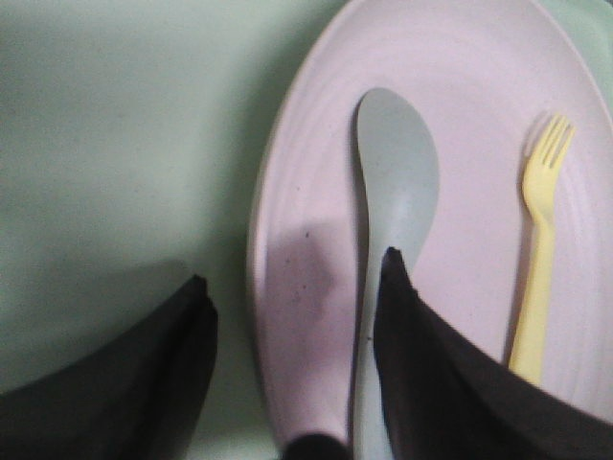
whats closer to the camera the surface at (131, 196) or the surface at (329, 289)
A. the surface at (329, 289)
B. the surface at (131, 196)
Answer: B
Please verify whether the lens is less than 55 mm from the surface at (85, 337).
A. No
B. Yes
Answer: A
Can you tell how far the surface at (184, 344) is from the camera?
A. 29 mm
B. 66 mm
C. 44 mm
D. 99 mm
Answer: D
Assess if the surface at (487, 415) is at a larger distance from the camera than the surface at (54, 199).
A. No
B. Yes
Answer: A
distance camera the surface at (39, 375)
A. 350 mm
B. 193 mm
C. 107 mm
Answer: C
